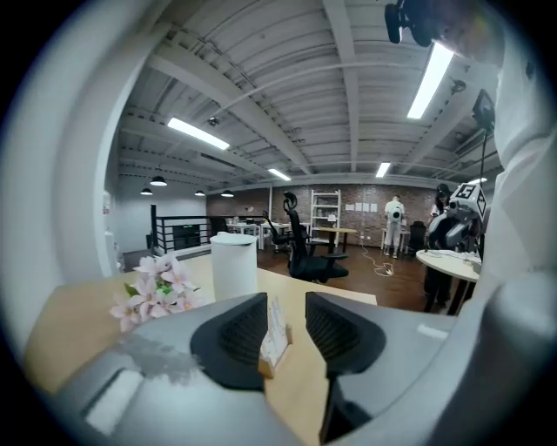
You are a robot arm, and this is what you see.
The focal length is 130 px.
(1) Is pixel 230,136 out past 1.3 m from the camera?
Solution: Yes.
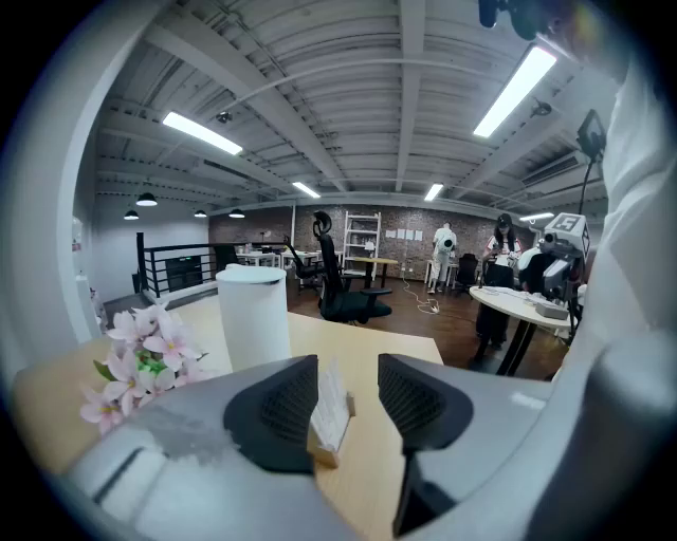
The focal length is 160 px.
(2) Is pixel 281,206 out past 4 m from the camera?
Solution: Yes.
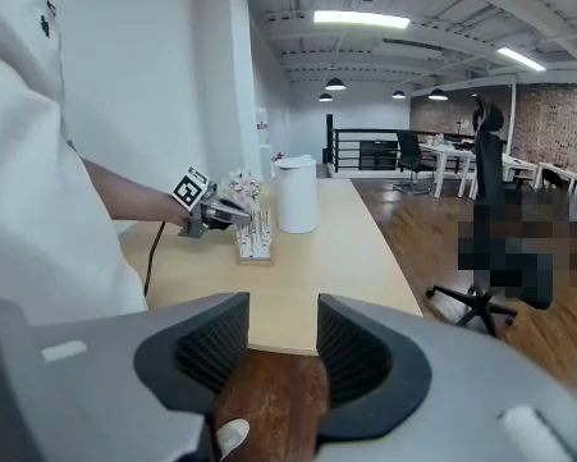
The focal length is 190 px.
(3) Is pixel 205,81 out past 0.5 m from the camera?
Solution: Yes.
